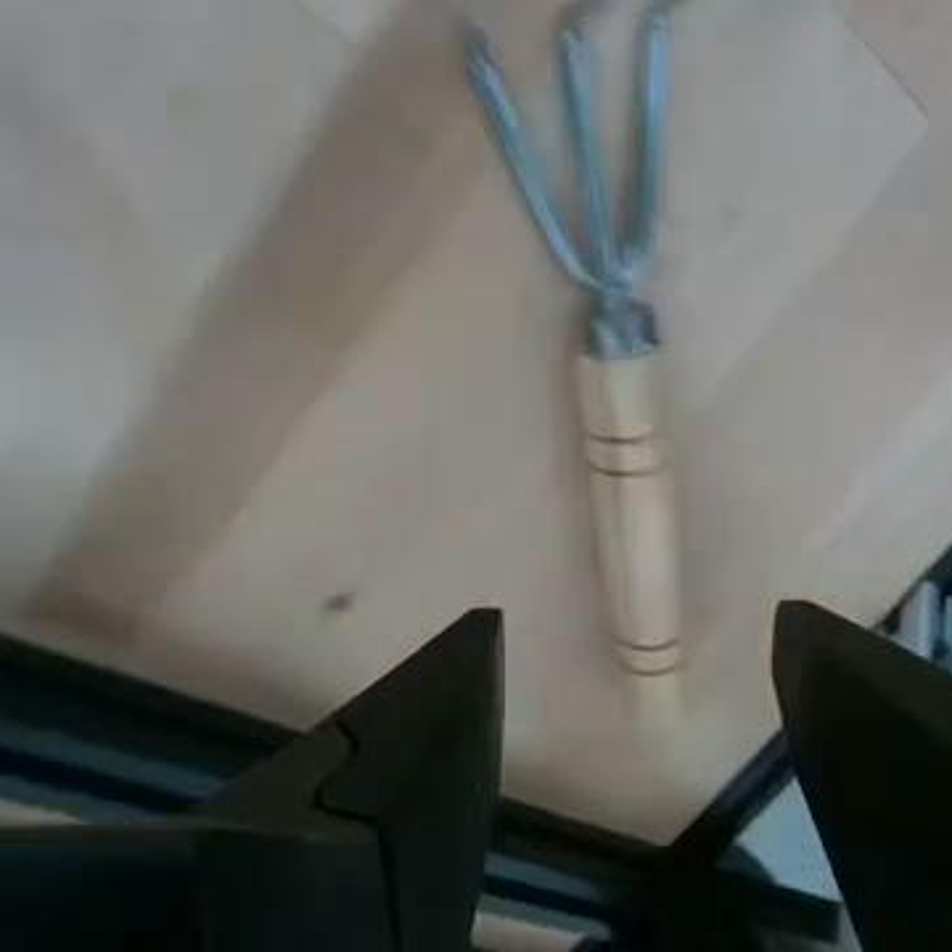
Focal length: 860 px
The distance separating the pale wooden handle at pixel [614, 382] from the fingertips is 0.08 meters.
